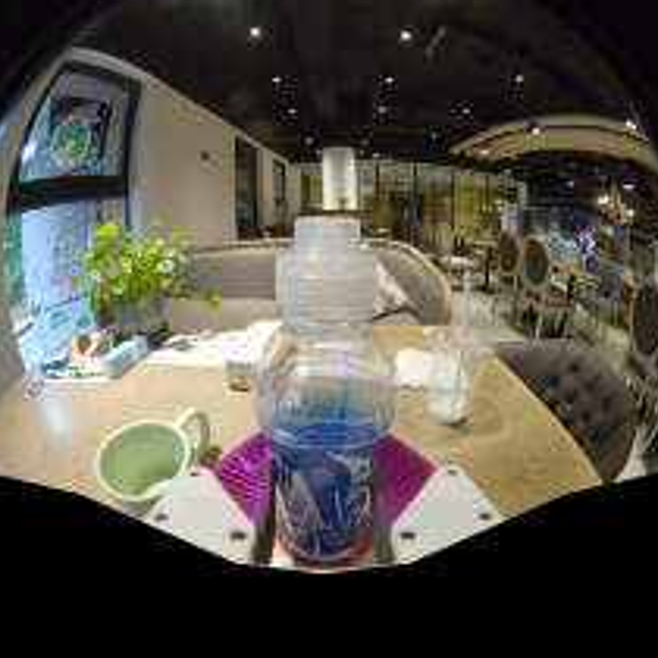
Prompt: How far is the pale green mug at pixel (145, 459) from the potted green plant at pixel (136, 277)? Answer in inches.
Response: Best guess: 15.8 inches.

Prompt: How far is the round wooden counter at pixel (506, 452) from the spot at pixel (255, 186)? Answer in inches.
Response: Best guess: 191.1 inches.

Prompt: How far is the spot at pixel (318, 480) from the spot at pixel (198, 173)? Answer in inches.
Response: Best guess: 120.4 inches.

Prompt: How far is the spot at pixel (136, 142) from the spot at pixel (477, 145)? Answer in inches.
Response: Best guess: 226.2 inches.

